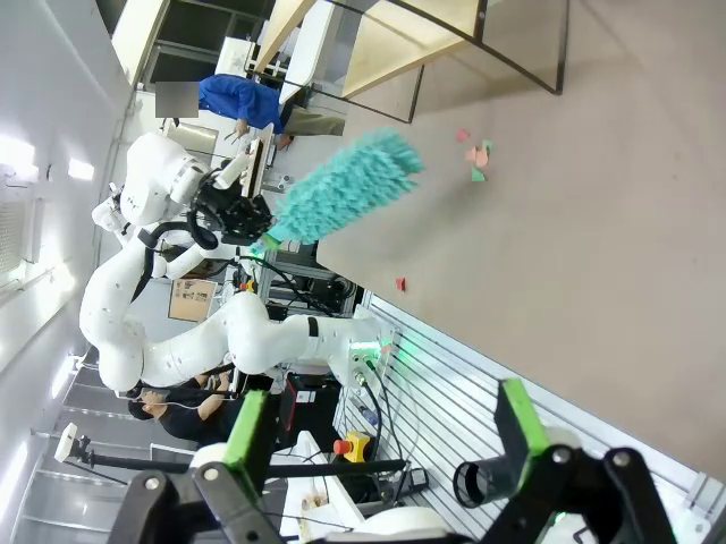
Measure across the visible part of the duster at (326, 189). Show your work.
Physical size ≈ 9.9 cm
Edges: (316, 169), (346, 225)
Size in pixels = √((346 − 316)² + (225 − 169)²) = 64 px
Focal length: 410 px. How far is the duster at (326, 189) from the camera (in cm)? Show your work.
Depth = focal length × physical size / size in pixels = 410 × 9.9 / 64 = 63.4 cm
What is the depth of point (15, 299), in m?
2.372
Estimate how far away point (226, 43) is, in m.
4.001
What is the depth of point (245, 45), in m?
4.055
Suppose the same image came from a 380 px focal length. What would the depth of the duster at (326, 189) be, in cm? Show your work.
Depth = focal length × physical size / size in pixels = 380 × 9.9 / 64 = 58.8 cm
